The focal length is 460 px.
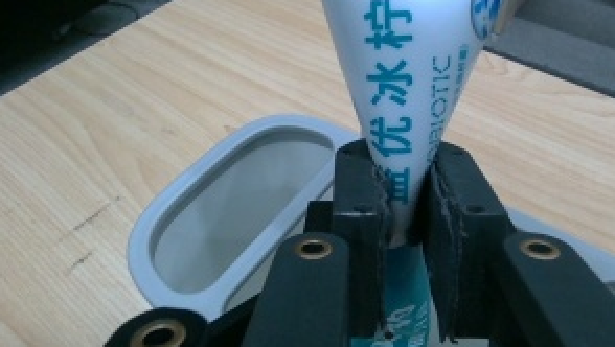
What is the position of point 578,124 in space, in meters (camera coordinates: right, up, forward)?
(0.190, 0.034, 0.297)

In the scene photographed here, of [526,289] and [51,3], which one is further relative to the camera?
[51,3]

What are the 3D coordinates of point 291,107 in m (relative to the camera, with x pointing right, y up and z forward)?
(-0.010, 0.048, 0.332)

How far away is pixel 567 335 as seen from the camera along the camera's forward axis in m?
0.05

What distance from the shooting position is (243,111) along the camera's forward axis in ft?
1.09

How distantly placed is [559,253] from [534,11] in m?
1.65

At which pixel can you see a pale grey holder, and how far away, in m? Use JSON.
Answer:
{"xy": [162, 233], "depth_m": 0.141}

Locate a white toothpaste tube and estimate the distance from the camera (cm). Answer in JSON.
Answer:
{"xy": [408, 32], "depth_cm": 7.0}

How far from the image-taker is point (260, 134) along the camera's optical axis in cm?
15.9

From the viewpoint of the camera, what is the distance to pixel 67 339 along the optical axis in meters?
0.24

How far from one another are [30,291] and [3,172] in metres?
0.10

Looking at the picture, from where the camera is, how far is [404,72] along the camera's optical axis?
74 mm

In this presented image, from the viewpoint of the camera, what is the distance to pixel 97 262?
263mm

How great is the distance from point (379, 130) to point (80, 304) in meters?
0.22

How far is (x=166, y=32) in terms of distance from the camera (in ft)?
1.33

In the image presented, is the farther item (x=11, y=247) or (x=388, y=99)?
(x=11, y=247)

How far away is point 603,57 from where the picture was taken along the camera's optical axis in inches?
49.65

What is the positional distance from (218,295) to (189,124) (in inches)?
8.86

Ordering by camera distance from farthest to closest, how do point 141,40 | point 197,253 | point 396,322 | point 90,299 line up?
point 141,40
point 90,299
point 197,253
point 396,322
